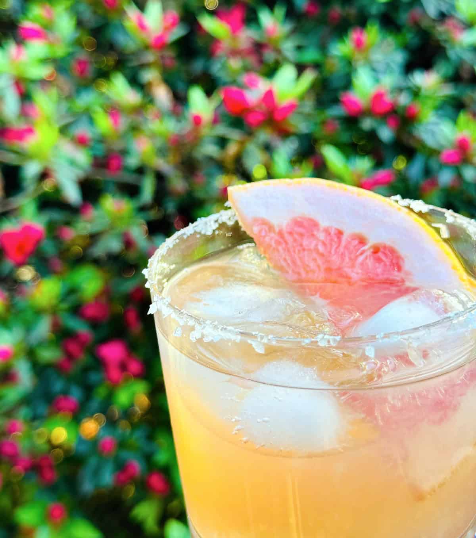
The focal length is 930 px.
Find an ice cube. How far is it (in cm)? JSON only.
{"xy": [411, 311], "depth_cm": 22.6}
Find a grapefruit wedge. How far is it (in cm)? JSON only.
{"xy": [344, 242], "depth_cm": 24.3}
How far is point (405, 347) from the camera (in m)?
0.210
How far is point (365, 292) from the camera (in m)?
0.244
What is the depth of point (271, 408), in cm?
21.9
